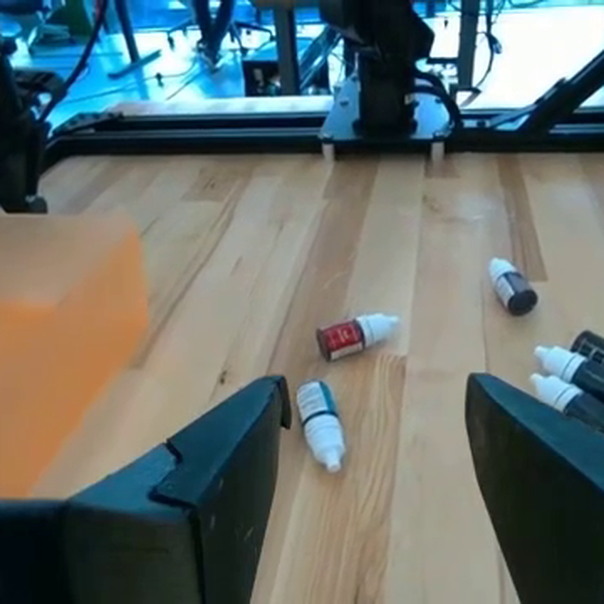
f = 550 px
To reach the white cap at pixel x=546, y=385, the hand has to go right.
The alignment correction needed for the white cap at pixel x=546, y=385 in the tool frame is 9.7 cm to the right and 7.2 cm down.
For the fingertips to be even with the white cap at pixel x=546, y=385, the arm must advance 14.2 cm.
